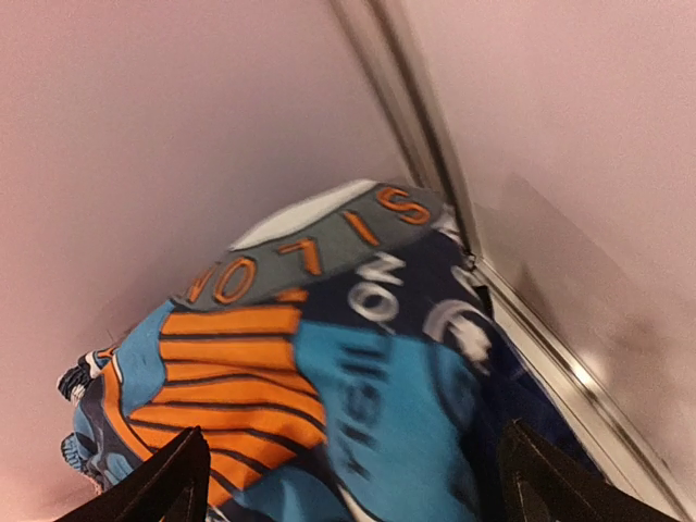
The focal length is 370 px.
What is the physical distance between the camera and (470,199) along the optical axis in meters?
0.293

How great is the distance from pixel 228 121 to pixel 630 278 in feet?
0.742

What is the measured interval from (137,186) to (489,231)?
267 mm

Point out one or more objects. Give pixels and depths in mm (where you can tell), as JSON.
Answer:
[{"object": "metal corner post", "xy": [435, 163], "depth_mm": 258}, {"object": "patterned garment", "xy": [327, 371]}]

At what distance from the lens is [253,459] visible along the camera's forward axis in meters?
0.116

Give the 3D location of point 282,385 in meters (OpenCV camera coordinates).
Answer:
(-0.023, 0.044, 0.122)

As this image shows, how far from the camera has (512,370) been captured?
16.9cm

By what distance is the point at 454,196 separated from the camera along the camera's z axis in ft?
0.952

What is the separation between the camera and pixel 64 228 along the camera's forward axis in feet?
0.549

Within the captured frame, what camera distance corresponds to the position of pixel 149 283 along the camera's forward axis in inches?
8.71

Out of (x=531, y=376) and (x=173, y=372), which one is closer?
(x=173, y=372)

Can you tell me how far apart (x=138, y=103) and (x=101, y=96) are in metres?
0.020

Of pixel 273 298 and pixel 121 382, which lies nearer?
pixel 273 298

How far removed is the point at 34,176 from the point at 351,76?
18.8 cm

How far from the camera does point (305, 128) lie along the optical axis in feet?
0.691

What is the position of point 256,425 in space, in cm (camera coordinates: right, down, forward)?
(-3.4, 6.1, 12.4)

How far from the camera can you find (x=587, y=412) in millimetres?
256

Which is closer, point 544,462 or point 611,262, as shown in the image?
point 544,462
